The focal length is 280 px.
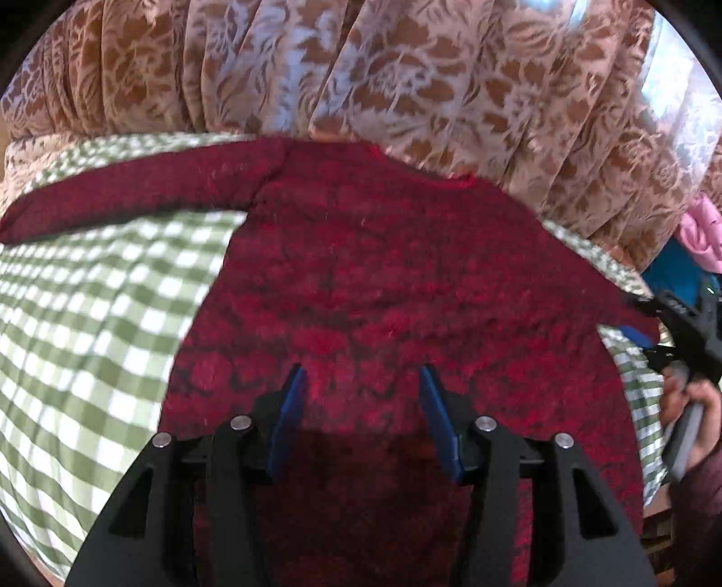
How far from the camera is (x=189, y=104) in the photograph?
0.30 metres

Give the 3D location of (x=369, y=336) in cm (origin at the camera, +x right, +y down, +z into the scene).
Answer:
(0.5, 2.0, 16.1)

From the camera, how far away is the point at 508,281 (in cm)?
24.8

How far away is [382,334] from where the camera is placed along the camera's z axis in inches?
6.47

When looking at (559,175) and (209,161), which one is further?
(559,175)

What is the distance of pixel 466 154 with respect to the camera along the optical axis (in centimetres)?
44.6

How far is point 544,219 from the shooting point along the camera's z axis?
0.47m

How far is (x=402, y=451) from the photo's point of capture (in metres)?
0.12

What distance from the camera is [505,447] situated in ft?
0.20

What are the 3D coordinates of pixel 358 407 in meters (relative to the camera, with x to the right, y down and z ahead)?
(0.000, 0.053, 0.134)

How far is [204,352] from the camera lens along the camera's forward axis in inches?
5.11

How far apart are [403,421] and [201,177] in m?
0.26

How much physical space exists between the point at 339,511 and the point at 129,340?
151 mm

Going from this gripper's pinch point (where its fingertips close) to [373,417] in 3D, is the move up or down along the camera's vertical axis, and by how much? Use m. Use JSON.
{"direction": "down", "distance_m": 0.024}

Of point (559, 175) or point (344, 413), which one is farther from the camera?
point (559, 175)

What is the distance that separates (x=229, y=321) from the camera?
14.3cm

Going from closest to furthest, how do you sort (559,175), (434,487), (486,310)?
(434,487)
(486,310)
(559,175)

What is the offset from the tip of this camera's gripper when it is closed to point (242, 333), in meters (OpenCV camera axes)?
(-0.063, -0.017, 0.010)

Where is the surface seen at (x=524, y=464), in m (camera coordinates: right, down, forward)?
(0.048, 0.048, 0.061)

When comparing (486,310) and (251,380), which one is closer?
(251,380)

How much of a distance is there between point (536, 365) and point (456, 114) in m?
0.41

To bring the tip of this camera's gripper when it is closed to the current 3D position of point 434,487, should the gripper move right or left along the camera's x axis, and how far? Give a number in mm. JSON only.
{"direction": "right", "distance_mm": 38}

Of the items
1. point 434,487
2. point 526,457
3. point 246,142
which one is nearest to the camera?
point 526,457

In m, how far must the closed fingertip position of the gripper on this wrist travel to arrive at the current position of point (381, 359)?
0.03

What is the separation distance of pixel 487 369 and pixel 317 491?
0.13 meters

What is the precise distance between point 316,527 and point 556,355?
23.0cm
